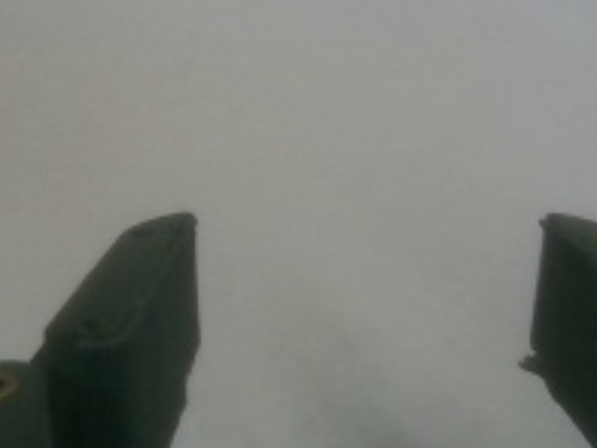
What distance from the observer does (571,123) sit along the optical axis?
8.23 inches

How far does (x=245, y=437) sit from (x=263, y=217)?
65 millimetres

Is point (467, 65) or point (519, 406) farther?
point (467, 65)

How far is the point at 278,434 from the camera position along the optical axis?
0.494 ft

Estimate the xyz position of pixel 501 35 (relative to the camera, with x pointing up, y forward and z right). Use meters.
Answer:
(0.069, 0.239, 0.074)

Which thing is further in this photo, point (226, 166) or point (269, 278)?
point (226, 166)

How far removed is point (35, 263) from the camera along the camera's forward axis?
0.607ft

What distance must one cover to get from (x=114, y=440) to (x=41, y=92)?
0.626ft

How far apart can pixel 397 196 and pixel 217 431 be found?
8.4 centimetres

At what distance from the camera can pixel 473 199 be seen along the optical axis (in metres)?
0.192

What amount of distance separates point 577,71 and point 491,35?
0.034 m

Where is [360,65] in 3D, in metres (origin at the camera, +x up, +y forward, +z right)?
(0.056, 0.232, 0.022)

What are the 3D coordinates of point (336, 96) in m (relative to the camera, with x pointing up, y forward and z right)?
(0.043, 0.223, 0.013)

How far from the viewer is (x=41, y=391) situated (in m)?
0.065

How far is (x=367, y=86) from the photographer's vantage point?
0.738 feet

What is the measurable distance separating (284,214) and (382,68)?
7.3 cm

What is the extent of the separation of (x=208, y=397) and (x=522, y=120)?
0.131 metres

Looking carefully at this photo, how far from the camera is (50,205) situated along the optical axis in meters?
0.199

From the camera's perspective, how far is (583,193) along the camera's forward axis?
19.2cm

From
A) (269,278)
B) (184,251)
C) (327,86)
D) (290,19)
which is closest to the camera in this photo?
(184,251)

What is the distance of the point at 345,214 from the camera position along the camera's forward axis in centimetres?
19.1

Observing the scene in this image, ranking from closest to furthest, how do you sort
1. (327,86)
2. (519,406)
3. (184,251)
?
(184,251)
(519,406)
(327,86)

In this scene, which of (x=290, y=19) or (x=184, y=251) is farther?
(x=290, y=19)
